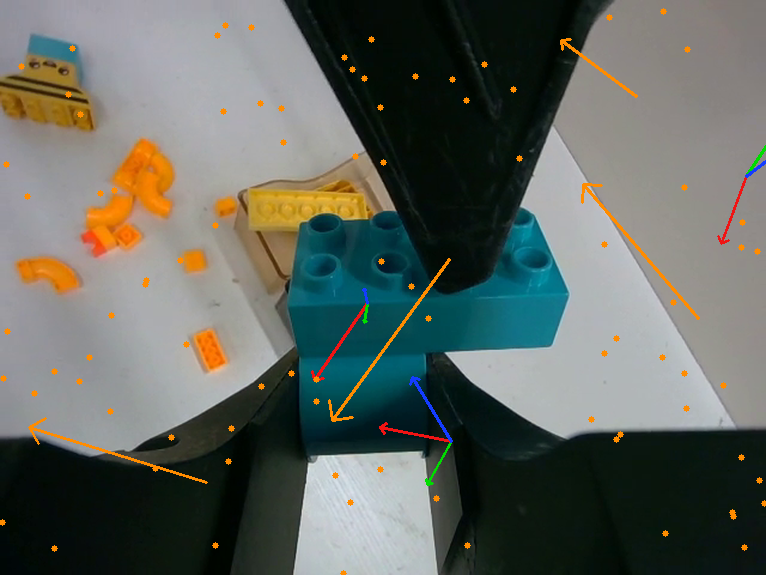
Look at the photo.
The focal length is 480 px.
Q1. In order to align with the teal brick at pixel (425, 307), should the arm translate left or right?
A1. Right, that's it.

